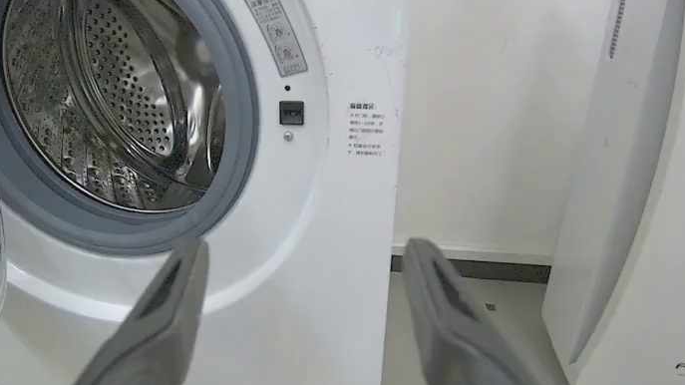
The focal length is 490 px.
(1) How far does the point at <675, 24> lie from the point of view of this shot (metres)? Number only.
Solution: 0.549
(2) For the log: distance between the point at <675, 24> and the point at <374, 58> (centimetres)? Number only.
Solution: 36.0
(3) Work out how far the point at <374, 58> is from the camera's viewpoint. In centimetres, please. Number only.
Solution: 40.3
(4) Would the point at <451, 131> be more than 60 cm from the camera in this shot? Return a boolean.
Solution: true
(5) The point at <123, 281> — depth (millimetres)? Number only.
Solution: 542
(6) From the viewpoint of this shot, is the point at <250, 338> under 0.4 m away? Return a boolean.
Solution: false
